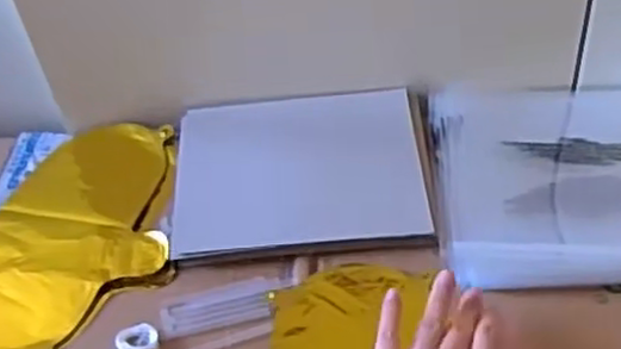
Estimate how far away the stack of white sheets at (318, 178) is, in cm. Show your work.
Edge pixels: (170, 201), (428, 181)
Physical size ~ 20.9 cm
Size in the image = sqrt((428 - 170)**2 + (201 - 181)**2) = 259 px
Focal length ~ 820 px
Depth = focal length * physical size / size in the image = 820 * 20.9 / 259 = 66.2 cm
